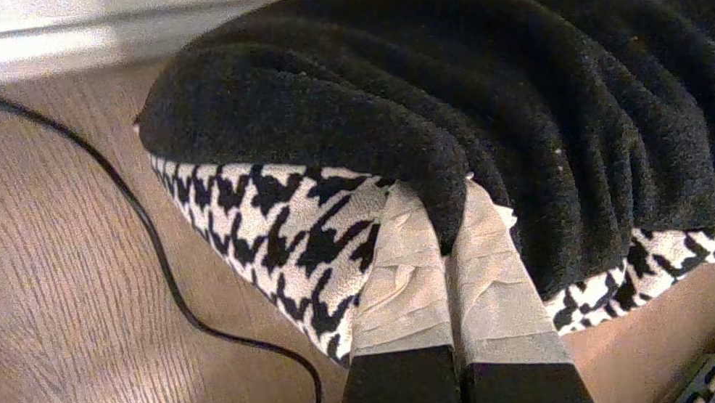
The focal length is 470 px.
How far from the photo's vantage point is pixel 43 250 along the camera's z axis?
48.2 centimetres

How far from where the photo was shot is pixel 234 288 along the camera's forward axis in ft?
1.97

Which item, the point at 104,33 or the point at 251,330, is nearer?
the point at 104,33

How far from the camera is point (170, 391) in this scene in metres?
0.56

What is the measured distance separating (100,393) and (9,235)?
0.19 meters

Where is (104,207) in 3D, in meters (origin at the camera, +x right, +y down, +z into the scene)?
(-0.264, 0.006, 0.510)

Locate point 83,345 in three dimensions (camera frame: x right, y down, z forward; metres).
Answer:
(-0.287, 0.152, 0.508)

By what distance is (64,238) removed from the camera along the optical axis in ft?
1.61

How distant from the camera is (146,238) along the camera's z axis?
0.54 m

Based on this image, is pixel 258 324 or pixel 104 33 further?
pixel 258 324

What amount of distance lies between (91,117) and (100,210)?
9.5 cm

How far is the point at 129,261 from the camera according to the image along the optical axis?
528mm

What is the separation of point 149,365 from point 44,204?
20.9 cm

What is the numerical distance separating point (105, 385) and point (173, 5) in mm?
405

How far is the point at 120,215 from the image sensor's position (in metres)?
0.52

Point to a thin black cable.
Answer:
(151, 232)

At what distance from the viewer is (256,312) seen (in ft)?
2.04
